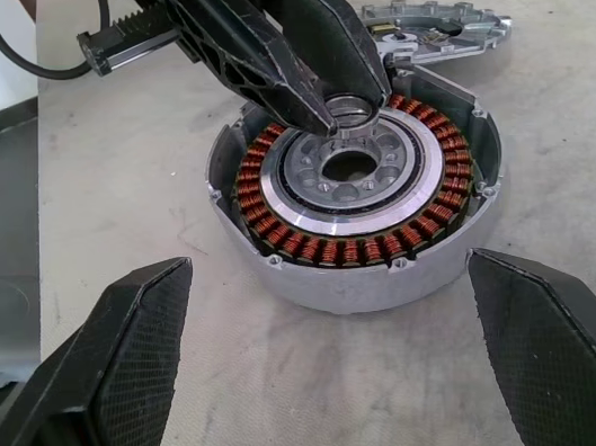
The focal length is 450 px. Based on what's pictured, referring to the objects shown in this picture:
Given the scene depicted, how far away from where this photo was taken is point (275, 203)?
0.444 feet

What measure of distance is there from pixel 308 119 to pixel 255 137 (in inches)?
1.12

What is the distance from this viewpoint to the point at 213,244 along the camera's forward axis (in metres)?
0.17

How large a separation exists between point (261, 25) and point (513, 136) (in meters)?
0.10

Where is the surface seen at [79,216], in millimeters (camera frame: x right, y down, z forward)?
(-95, -3, 192)

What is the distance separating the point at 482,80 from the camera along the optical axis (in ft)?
0.63

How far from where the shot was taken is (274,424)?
0.412ft

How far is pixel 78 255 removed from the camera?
0.589 ft

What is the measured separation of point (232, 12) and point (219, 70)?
0.070 ft

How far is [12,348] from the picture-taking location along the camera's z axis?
31.3cm

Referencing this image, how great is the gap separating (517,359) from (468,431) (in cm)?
4.5

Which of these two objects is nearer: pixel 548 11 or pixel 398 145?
pixel 398 145

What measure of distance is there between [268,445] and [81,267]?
0.10 meters

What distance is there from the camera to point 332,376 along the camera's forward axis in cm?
13.1

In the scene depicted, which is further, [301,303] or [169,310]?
[301,303]

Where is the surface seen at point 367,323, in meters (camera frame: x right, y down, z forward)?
(0.022, 0.032, 0.139)

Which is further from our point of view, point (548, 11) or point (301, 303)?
point (548, 11)

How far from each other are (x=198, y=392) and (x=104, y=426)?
8.3 cm

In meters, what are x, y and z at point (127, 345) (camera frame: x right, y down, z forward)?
(-0.025, 0.018, 0.063)

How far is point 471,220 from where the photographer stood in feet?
0.40

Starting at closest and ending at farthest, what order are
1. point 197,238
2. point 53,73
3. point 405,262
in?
point 405,262
point 197,238
point 53,73

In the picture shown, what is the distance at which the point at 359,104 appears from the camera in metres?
0.15

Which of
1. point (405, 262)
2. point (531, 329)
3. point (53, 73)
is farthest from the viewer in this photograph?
point (53, 73)
